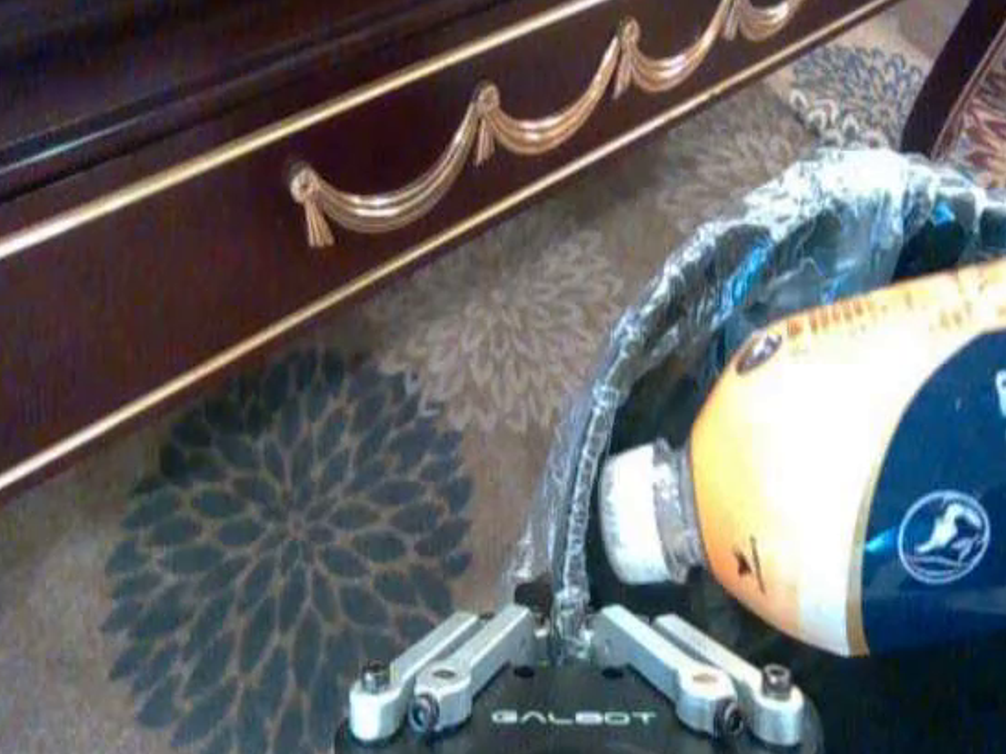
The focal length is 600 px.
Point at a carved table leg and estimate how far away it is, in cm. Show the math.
Location: (960, 61)
Endpoints: (953, 34), (994, 58)
Size in the image = √((994 − 953)² + (58 − 34)²) = 48 px
Actual size ≈ 6.6 cm
Depth = focal length × actual size ÷ size in the image = 600 × 6.6 ÷ 48 = 82.5 cm
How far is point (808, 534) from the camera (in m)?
0.156
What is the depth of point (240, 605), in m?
0.607
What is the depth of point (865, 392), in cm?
15.4
